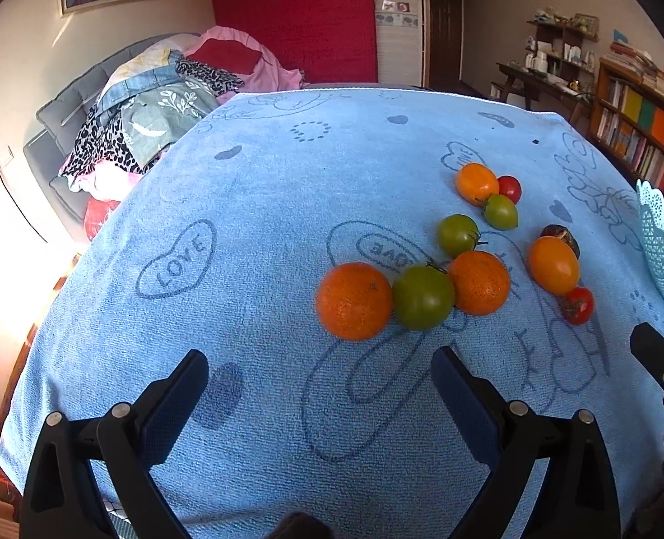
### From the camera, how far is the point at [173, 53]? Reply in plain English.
978 mm from the camera.

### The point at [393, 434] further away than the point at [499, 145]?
no

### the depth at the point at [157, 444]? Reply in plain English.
Roughly 58 mm from the viewpoint.

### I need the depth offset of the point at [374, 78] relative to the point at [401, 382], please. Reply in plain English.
It's 2334 mm farther away.

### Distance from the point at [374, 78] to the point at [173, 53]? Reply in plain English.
Around 2175 mm.

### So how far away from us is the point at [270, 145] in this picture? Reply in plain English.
I'd estimate 300 mm.

